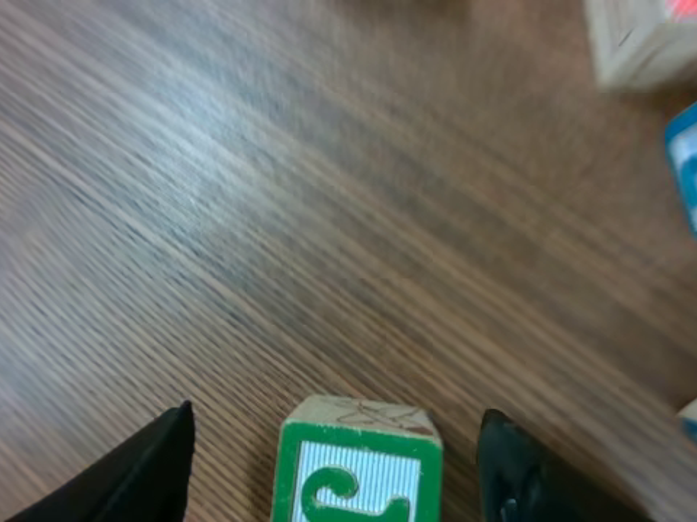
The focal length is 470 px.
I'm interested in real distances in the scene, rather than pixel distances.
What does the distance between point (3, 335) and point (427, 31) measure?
5.69 inches

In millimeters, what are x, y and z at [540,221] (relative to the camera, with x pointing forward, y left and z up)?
(120, -48, 10)

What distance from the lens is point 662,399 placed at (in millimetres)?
112

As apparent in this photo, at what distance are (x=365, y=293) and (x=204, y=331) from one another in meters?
0.044

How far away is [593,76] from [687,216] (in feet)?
0.140

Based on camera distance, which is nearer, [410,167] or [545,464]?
[545,464]

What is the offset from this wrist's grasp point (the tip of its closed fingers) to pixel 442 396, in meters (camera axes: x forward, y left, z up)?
(0.022, -0.026, 0.001)

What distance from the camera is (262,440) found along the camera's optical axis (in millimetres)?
118

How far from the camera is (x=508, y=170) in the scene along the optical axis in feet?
0.401

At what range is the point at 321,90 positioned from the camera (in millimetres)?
129

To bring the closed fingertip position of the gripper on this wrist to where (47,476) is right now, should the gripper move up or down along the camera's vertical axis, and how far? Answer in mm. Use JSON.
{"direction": "down", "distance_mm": 23}

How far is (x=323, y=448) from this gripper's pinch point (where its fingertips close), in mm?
8

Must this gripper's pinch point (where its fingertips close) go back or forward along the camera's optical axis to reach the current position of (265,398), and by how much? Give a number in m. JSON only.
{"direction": "forward", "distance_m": 0.025}

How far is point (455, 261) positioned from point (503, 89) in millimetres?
48

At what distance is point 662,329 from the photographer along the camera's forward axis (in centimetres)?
11.4

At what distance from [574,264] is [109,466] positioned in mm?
108

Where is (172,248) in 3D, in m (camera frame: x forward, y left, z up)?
(0.127, 0.048, 0.003)

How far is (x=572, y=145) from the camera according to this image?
12.2cm

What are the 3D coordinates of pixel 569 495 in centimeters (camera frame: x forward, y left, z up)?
(6.2, -2.9, -3.1)

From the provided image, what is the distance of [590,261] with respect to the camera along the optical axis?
0.118 metres

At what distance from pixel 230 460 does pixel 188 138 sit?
8.7 cm

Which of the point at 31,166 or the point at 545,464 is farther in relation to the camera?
the point at 31,166

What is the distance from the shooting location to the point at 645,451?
111 millimetres

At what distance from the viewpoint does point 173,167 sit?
13.0 cm
